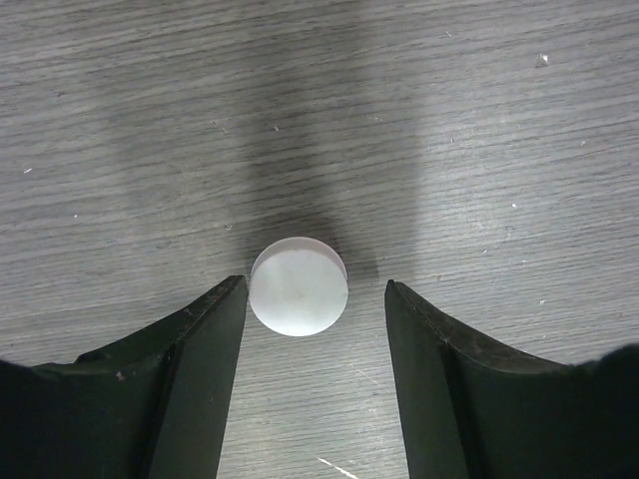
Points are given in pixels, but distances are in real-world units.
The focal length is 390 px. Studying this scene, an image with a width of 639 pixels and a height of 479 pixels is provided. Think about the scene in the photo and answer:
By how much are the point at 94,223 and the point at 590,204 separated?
0.640 ft

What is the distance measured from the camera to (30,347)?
0.556 ft

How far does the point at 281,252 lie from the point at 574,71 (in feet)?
0.40

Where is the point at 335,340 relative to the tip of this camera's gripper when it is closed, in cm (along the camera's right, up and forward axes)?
(0.9, -2.7, 2.5)

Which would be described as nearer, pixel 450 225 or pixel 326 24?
pixel 326 24

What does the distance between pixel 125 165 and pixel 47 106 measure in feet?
0.10

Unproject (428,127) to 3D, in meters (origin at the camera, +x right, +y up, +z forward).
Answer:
(0.039, 0.041, 0.141)

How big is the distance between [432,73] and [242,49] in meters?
0.07

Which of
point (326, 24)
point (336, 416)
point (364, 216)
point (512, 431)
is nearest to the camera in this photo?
point (512, 431)

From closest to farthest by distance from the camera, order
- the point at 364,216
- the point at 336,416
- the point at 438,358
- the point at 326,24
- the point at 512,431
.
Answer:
the point at 512,431
the point at 438,358
the point at 326,24
the point at 364,216
the point at 336,416

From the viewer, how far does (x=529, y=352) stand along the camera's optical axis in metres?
0.18

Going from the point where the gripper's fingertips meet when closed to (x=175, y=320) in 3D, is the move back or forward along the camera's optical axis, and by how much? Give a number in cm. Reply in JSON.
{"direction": "back", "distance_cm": 5.3}

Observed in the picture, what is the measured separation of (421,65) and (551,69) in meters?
0.05

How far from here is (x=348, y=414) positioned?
0.19 metres

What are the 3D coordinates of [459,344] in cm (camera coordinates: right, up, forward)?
(3.0, -2.2, 8.5)

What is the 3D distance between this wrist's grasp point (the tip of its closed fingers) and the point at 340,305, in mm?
13

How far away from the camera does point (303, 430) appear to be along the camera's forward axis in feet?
0.64

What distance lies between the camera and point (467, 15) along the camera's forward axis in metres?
0.13

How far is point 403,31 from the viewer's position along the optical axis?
12.9 cm

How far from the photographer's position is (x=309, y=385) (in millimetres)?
184

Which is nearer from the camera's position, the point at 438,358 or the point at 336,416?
the point at 438,358

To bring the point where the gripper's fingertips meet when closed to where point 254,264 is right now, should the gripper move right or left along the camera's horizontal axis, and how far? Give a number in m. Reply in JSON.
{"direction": "left", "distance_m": 0.023}

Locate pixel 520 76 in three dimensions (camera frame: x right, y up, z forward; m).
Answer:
(0.070, 0.058, 0.135)

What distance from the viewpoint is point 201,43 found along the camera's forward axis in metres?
0.13

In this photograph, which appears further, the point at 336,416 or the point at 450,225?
the point at 336,416

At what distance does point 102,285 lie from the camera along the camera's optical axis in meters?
0.16

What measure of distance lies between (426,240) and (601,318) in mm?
94
